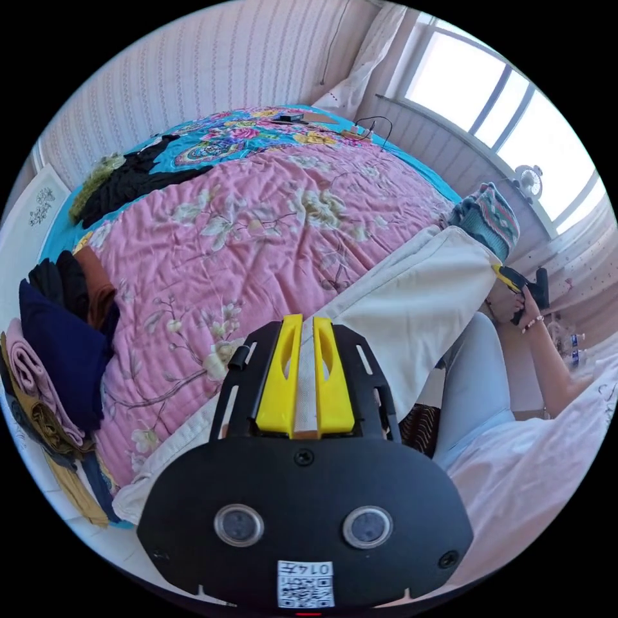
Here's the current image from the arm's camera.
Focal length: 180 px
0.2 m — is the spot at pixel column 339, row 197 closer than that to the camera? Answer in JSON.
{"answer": false}
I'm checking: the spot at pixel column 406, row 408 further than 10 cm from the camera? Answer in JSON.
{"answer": true}
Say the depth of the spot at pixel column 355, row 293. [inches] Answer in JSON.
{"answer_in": 13.1}
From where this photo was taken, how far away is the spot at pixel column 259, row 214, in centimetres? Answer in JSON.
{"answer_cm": 41.8}
